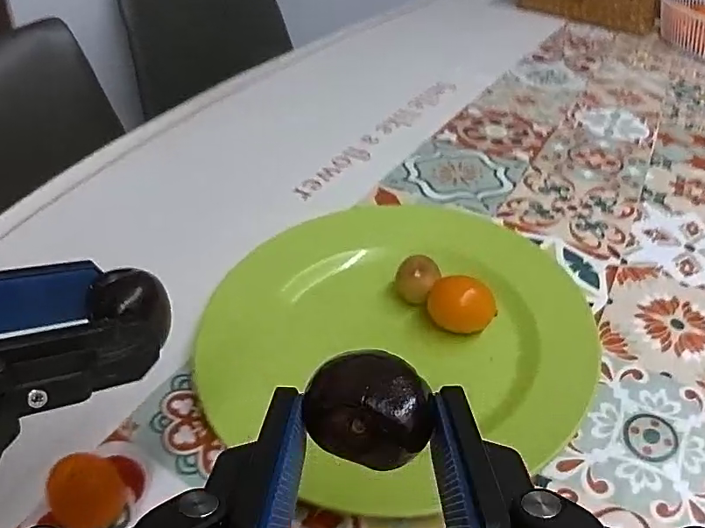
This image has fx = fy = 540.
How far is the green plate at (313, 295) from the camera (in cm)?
29.2
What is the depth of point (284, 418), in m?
0.102
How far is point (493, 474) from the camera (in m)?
0.083
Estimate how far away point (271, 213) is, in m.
0.405
